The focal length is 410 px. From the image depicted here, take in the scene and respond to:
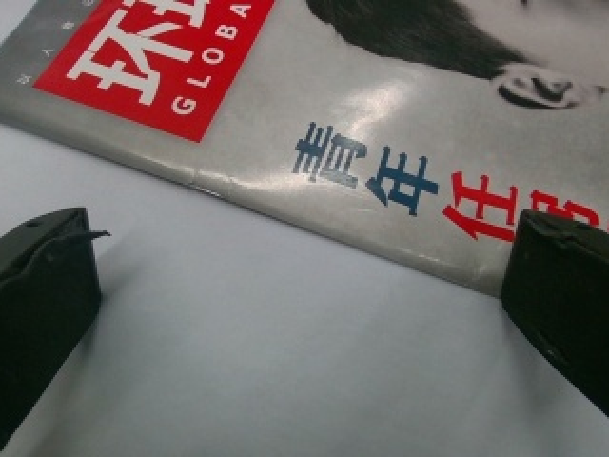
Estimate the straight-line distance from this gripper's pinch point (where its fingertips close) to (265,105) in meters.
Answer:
0.032

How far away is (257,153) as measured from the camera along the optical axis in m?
0.110

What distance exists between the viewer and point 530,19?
0.455 ft

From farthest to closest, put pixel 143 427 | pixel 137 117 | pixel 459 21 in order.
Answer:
pixel 459 21, pixel 137 117, pixel 143 427

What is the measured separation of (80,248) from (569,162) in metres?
0.124

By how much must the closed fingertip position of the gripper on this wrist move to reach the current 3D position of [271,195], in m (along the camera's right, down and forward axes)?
(-0.005, -0.004, -0.002)

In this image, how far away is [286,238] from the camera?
0.339 ft

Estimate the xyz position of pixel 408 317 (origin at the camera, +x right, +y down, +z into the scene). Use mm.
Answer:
(24, 21, 99)

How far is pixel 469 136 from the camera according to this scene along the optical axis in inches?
4.62

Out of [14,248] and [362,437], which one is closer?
[14,248]

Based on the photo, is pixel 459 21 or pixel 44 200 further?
pixel 459 21

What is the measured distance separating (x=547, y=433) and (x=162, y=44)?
0.454 ft

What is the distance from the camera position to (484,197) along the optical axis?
0.362 feet

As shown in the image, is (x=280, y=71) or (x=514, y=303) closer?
(x=514, y=303)

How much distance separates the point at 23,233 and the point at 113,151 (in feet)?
0.143

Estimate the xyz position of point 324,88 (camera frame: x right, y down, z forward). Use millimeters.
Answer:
(6, -40, 119)

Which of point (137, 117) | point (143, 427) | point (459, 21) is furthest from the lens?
point (459, 21)

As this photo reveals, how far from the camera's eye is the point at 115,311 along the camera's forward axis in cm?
9.2

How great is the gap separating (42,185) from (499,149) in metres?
0.122

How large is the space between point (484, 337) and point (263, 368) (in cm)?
5.2

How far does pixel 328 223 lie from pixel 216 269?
30mm

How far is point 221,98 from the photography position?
11.4cm

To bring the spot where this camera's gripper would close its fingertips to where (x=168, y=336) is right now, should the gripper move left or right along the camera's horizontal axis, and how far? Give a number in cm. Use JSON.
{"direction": "left", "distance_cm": 2.7}

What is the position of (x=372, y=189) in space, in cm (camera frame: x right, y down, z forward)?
(1.7, -1.0, 10.8)

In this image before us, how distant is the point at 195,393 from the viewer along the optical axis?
8.8 cm

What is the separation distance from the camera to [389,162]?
0.366 feet

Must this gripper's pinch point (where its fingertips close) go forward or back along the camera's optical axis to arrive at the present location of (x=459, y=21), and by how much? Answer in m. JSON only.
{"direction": "forward", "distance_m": 0.027}
